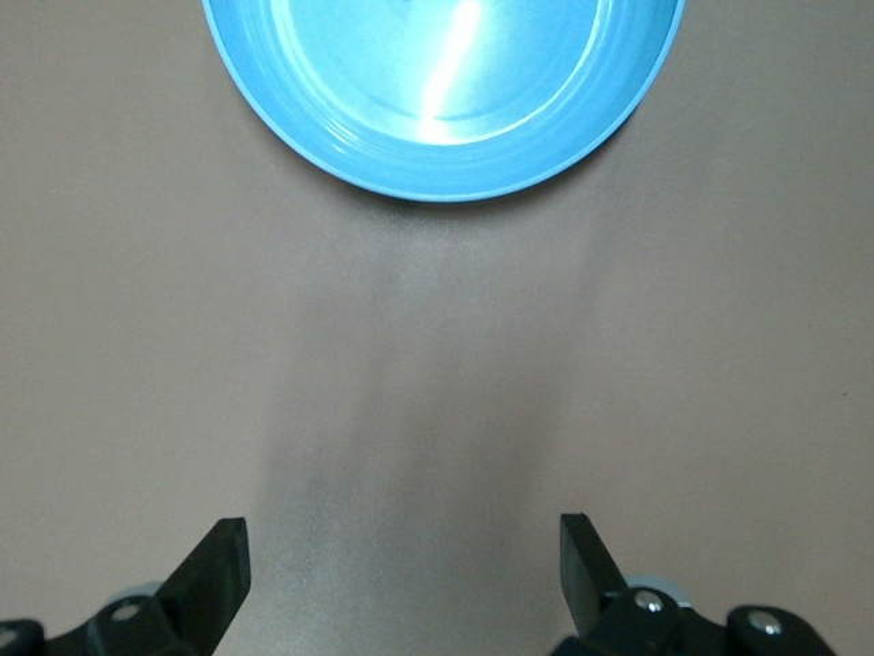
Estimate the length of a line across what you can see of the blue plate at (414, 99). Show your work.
True size ≈ 16.0 cm
Edge pixels: (247, 100), (639, 100)
Apparent size = 639 - 247 = 392 px
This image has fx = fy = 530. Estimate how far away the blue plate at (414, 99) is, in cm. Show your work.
Distance = focal length · true size / apparent size = 530 · 16.0 / 392 = 21.6 cm
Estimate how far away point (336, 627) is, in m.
0.264
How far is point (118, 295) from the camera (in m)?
0.247
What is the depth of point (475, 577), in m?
0.261
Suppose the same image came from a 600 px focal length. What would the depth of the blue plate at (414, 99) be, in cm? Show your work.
Distance = focal length · true size / apparent size = 600 · 16.0 / 392 = 24.5 cm
